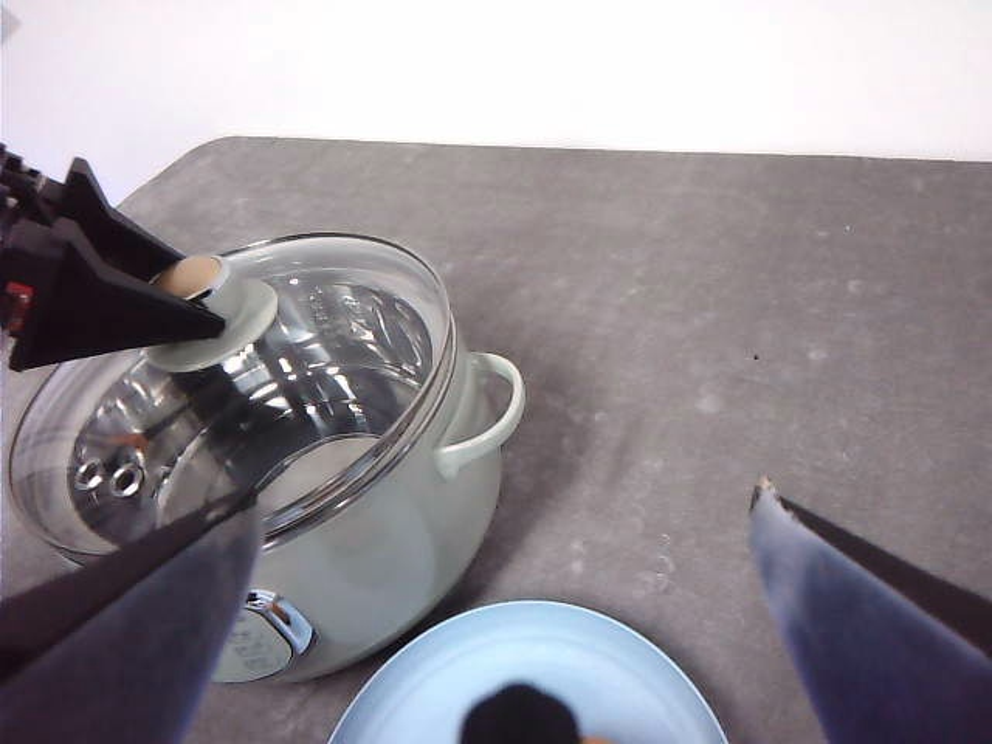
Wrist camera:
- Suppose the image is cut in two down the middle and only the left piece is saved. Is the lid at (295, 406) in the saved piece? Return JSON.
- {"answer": "yes"}
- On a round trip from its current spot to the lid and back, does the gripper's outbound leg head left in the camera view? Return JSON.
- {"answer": "yes"}
